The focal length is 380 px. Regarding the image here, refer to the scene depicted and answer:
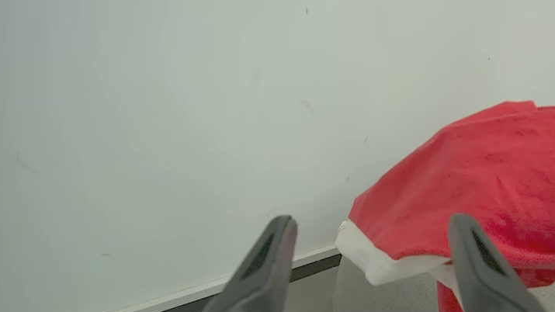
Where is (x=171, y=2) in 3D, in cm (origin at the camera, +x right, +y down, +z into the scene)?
(-13.3, -19.6, 52.8)

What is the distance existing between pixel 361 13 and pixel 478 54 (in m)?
0.400

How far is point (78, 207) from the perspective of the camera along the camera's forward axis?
583 mm

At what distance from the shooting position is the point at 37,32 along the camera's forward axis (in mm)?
480

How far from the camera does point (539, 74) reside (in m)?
1.050

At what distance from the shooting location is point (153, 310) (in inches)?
27.88

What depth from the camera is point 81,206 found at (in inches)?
23.00

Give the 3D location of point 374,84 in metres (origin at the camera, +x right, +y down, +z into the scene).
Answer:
(0.194, -0.144, 0.752)

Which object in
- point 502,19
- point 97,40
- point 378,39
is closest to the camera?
point 97,40

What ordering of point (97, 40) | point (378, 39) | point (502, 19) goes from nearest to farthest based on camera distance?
point (97, 40) → point (378, 39) → point (502, 19)

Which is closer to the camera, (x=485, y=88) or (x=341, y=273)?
(x=341, y=273)

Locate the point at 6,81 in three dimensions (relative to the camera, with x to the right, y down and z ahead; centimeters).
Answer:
(-29.8, -8.2, 48.7)

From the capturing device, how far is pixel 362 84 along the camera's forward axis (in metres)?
0.736

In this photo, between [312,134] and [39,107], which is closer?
[39,107]

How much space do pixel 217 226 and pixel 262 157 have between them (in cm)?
14.8

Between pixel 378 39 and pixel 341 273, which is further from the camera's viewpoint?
pixel 378 39

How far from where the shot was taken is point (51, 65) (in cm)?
50.0

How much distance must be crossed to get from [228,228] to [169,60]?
31.8 centimetres

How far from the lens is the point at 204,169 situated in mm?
653

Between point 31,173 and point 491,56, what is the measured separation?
0.965 metres

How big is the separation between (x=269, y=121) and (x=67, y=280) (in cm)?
38.3

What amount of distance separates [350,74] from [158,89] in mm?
336

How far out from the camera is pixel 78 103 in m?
0.529
